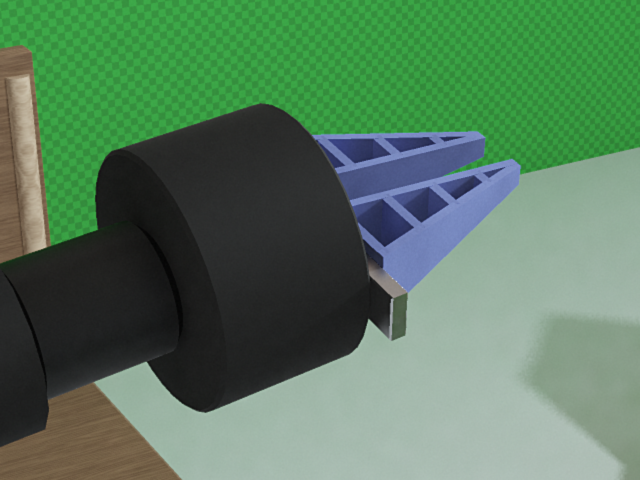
<question>Say whether the spot at pixel (290, 390) sits closer to the lens than the spot at pixel (162, 114) does. Reply YES or NO.</question>
<answer>YES.</answer>
<question>Say whether the spot at pixel (455, 252) sits closer to the lens than the spot at pixel (178, 409) does. Reply YES or NO.</question>
<answer>NO.</answer>
<question>Looking at this photo, what's the depth of the spot at pixel (132, 65)?</question>
<answer>3.28 meters.</answer>
<question>Where along the depth axis is the spot at pixel (186, 115), counting from the camera?</question>
<answer>3.37 meters.</answer>
<question>How far is the spot at pixel (463, 271) from me, looking through this camera?</question>
<answer>3.34 meters.</answer>
